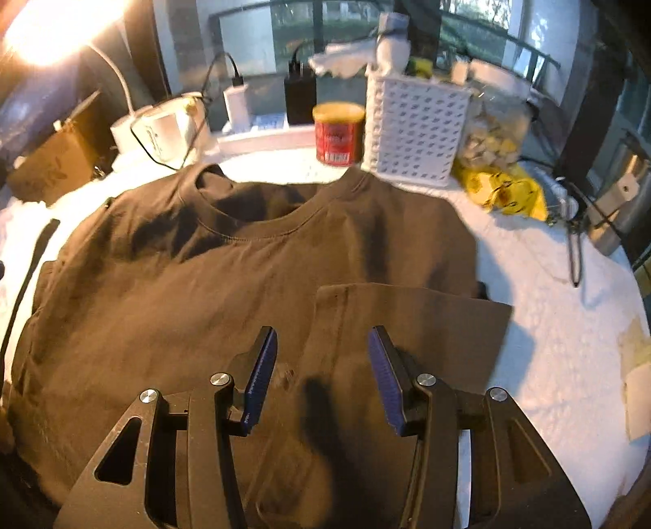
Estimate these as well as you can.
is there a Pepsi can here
nope
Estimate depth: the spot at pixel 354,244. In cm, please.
18.0
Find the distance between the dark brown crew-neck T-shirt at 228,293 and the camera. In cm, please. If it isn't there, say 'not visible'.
16.8
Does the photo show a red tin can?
yep
